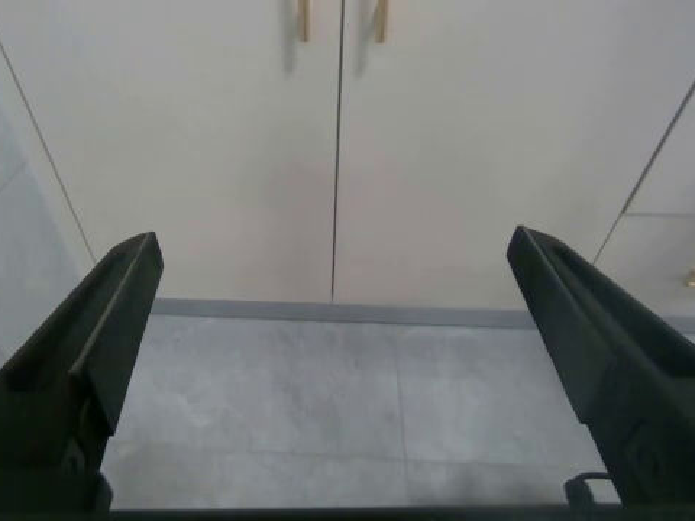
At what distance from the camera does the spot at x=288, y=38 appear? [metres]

0.550 metres

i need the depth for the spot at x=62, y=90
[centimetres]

57.8 centimetres

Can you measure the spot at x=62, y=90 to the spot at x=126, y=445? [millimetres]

568 millimetres

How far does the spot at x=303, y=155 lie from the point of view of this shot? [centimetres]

66.2 centimetres

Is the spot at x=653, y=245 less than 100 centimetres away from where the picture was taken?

Yes

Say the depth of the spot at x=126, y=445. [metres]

0.763 metres

